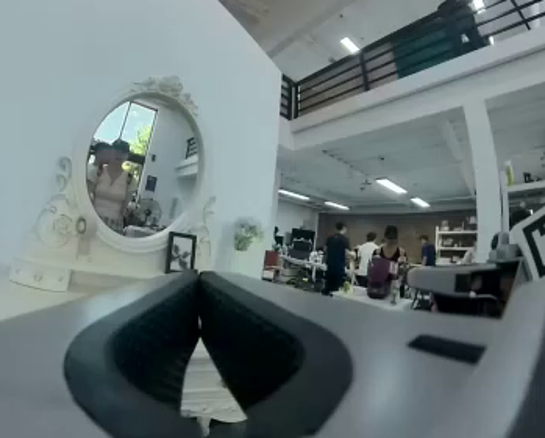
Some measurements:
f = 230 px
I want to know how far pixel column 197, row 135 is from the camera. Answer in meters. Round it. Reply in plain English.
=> The distance from the camera to pixel column 197, row 135 is 0.92 meters.
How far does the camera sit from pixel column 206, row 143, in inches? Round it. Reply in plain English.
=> The range from the camera to pixel column 206, row 143 is 37 inches.
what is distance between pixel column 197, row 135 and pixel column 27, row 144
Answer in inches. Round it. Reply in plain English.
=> Pixel column 197, row 135 and pixel column 27, row 144 sit about 26 inches from each other.
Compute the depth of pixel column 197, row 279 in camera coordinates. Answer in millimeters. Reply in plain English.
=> Pixel column 197, row 279 lies at roughly 106 millimeters from the camera.
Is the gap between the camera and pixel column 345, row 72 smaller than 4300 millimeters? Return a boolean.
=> True
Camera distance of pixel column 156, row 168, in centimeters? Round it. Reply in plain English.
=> From the viewpoint of this photo, pixel column 156, row 168 is 84 centimeters away.
